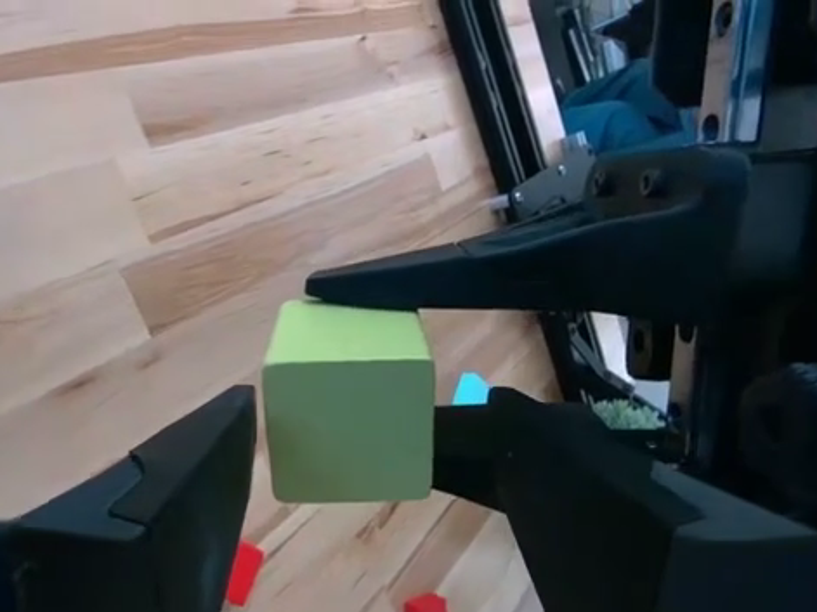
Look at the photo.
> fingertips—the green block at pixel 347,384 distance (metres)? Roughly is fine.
0.01 m
